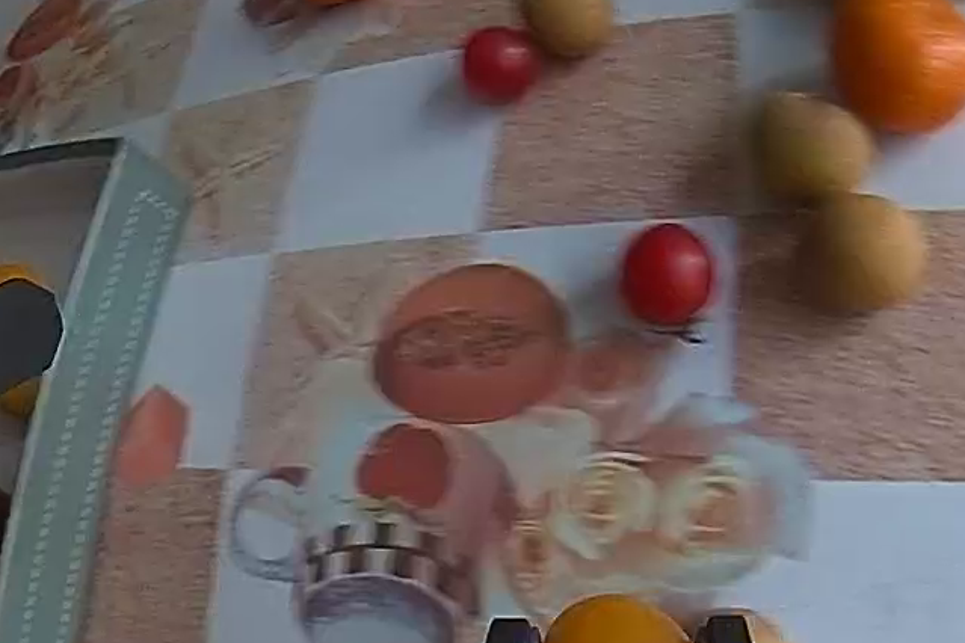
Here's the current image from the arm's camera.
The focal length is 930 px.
If the large orange fruit @ [906, 64] and the dark red tomato @ [663, 281] were both measured, the longer would be the large orange fruit.
To place the dark red tomato @ [663, 281] at the brown fruit @ [864, 248], the robot would have to move it horizontally to the right in the image.
Given the location of the dark red tomato @ [663, 281], the move that brings the large orange fruit @ [906, 64] there in camera terms is 2.1 inches left, 1.9 inches down and 0.4 inches forward.
The large orange fruit @ [906, 64] is the target; the vertical direction the brown fruit @ [864, 248] needs to travel in the image is up.
